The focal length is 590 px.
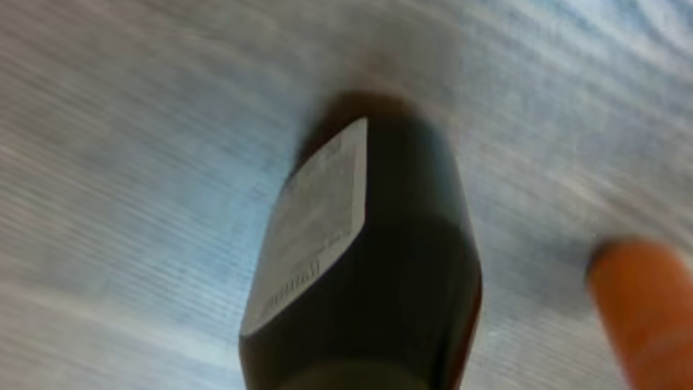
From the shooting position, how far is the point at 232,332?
0.643ft

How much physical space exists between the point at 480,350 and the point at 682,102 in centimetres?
9.4

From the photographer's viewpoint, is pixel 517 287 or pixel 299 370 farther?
pixel 517 287

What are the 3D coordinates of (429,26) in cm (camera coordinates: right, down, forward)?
(2.0, -4.1, 14.7)

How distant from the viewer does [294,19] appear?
14.9cm

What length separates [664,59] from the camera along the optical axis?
14.6cm

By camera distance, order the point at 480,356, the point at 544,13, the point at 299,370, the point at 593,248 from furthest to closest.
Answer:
1. the point at 480,356
2. the point at 593,248
3. the point at 544,13
4. the point at 299,370

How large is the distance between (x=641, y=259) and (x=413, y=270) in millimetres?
92

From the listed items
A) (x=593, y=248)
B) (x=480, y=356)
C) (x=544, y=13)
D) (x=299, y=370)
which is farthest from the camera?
(x=480, y=356)

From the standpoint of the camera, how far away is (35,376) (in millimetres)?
214

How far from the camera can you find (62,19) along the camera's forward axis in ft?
0.50

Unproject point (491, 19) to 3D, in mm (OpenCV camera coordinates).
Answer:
(35, -42, 145)

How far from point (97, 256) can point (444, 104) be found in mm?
117

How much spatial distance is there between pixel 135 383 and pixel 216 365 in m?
0.03

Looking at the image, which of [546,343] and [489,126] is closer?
[489,126]

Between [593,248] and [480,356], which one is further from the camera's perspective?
[480,356]

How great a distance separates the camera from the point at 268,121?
161 mm

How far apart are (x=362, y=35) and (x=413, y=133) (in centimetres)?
2.7

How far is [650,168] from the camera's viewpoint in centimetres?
15.8

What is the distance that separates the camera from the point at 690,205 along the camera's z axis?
162 millimetres

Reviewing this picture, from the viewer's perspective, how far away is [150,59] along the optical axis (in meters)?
0.16

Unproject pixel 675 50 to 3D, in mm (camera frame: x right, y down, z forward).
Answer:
(79, -35, 144)

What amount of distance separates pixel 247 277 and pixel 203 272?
0.01 metres
